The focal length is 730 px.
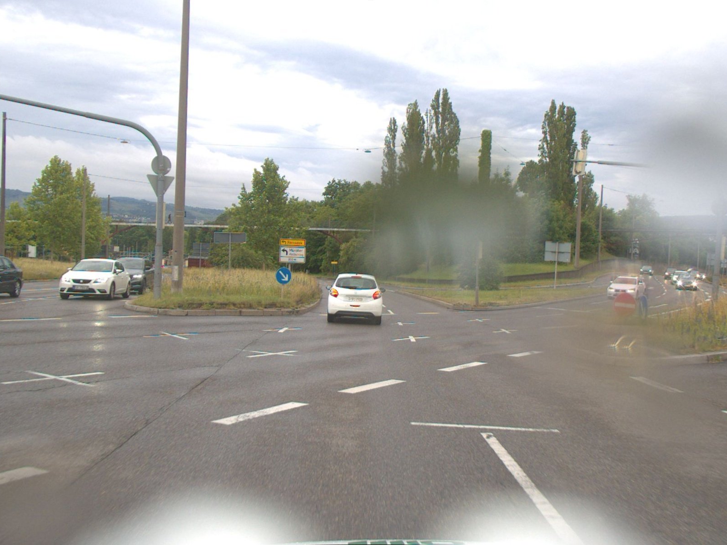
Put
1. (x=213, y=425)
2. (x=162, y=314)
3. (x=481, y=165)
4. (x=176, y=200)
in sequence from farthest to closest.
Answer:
1. (x=481, y=165)
2. (x=176, y=200)
3. (x=162, y=314)
4. (x=213, y=425)

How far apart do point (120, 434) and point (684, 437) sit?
17.9 ft

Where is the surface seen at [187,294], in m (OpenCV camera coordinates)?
(-6.16, 0.73, 25.68)

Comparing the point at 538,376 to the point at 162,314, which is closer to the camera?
the point at 538,376

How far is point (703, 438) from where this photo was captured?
7.29 metres

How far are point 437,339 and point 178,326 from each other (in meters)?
6.33

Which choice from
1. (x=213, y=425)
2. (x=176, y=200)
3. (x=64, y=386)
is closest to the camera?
(x=213, y=425)

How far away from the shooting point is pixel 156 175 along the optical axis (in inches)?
900

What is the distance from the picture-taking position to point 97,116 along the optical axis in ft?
72.3

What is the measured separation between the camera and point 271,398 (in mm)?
8874

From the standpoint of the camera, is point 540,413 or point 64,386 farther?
point 64,386

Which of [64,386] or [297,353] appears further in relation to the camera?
[297,353]

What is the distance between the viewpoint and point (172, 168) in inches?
904

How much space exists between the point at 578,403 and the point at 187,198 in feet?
63.9

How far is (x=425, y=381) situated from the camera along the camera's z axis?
10756 millimetres

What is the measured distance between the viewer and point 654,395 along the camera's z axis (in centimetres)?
1005

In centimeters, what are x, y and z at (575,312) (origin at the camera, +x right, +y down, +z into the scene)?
(1026, 183, 3549)

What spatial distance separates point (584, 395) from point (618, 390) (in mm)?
798

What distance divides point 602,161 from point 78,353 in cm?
2310

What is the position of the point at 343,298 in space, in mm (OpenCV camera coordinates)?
(-593, 711, 21543)

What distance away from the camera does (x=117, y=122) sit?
22.2 metres

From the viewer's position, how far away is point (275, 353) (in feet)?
45.2

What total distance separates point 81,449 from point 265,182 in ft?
202
